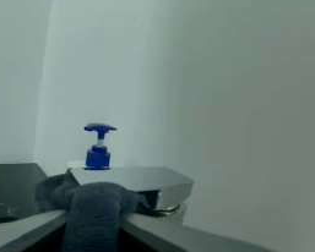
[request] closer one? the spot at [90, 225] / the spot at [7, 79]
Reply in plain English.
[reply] The spot at [90, 225] is nearer.
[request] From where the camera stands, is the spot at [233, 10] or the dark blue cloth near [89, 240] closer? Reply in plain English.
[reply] Looks like the dark blue cloth near [89, 240].
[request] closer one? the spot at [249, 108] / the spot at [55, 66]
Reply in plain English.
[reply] The spot at [249, 108] is the nearer one.
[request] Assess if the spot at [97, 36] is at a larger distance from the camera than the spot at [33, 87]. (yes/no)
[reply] No
